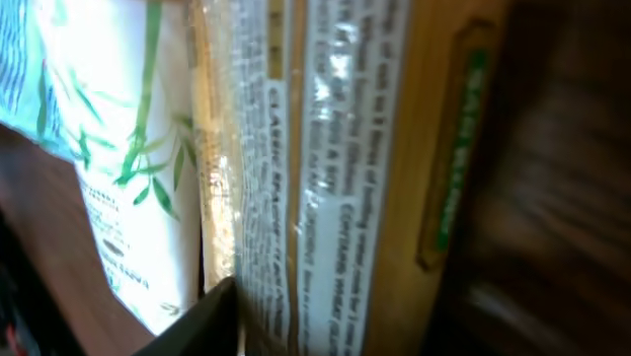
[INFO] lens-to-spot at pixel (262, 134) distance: 6.2cm
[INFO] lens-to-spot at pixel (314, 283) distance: 6.4cm
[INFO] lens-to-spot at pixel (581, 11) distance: 6.0cm
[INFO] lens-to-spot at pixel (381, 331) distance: 6.4cm
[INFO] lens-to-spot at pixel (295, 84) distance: 5.4cm
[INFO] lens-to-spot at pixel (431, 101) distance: 5.1cm
